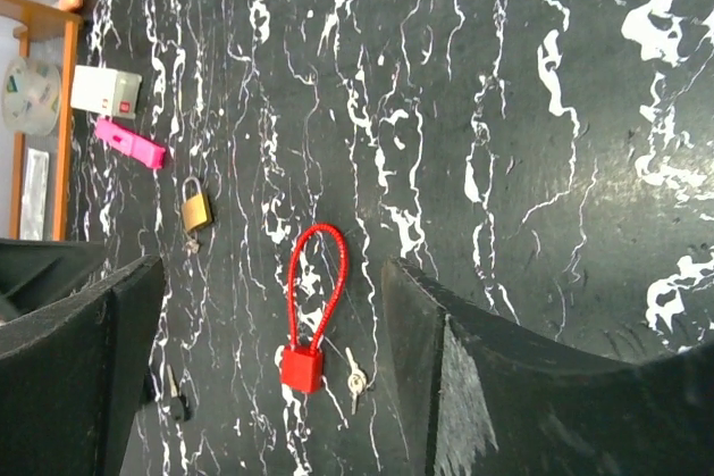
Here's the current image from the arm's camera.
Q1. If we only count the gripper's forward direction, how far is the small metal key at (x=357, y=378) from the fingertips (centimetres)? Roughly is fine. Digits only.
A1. 6

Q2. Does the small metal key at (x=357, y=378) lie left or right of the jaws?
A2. right

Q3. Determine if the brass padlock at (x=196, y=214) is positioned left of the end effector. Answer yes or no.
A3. yes

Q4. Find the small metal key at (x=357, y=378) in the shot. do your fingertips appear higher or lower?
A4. higher

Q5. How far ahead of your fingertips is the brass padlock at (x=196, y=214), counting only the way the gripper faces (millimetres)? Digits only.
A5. 241

